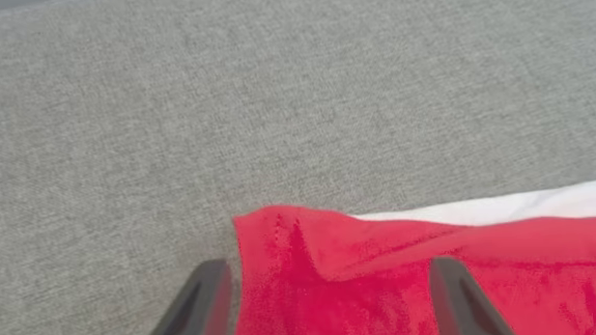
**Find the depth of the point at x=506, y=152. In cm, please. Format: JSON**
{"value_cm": 20.0}

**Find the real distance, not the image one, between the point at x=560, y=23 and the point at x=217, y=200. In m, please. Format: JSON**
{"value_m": 0.182}

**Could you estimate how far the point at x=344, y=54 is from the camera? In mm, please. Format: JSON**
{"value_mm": 212}

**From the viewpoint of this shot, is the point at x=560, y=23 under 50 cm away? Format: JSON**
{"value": true}

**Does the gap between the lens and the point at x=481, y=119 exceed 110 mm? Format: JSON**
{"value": true}

